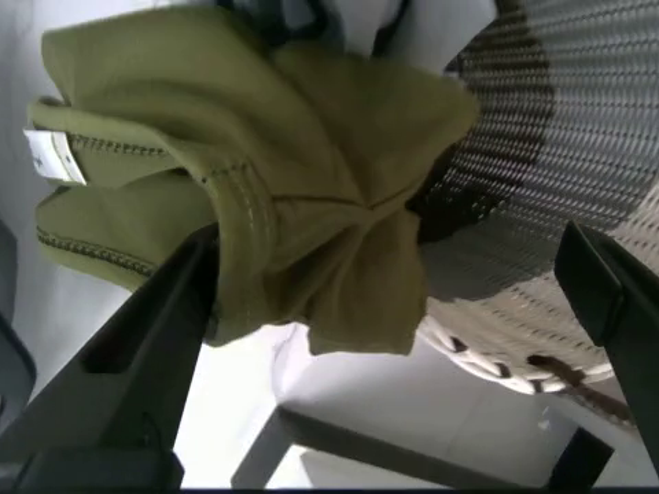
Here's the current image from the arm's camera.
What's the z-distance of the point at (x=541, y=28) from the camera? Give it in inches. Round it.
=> Around 19 inches
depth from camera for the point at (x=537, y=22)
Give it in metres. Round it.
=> Around 0.48 metres
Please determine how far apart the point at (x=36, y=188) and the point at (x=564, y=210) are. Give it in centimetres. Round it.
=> Around 62 centimetres
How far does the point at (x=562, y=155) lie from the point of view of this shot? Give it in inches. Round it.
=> Around 22 inches
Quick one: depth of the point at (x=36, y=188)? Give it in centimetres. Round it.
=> Around 52 centimetres
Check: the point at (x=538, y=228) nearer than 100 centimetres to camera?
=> Yes
